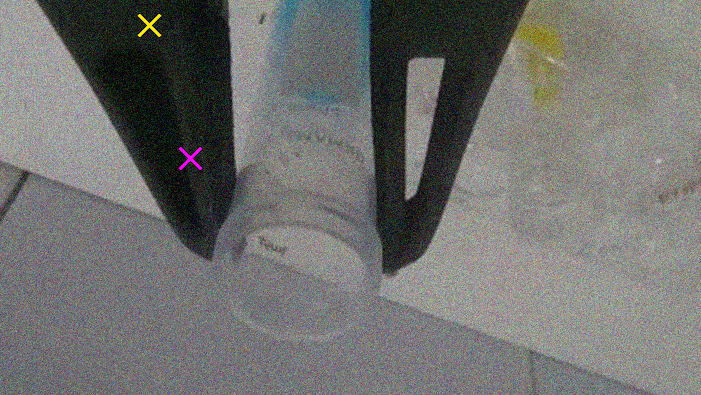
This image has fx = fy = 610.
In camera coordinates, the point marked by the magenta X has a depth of 9.8cm.
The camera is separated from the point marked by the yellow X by 7.6cm.
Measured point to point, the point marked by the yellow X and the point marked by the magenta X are 2.6cm apart.
